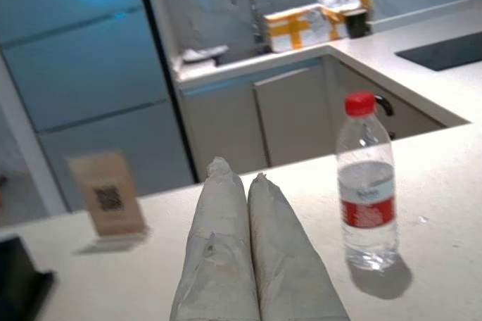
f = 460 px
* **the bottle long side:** 21.5 cm
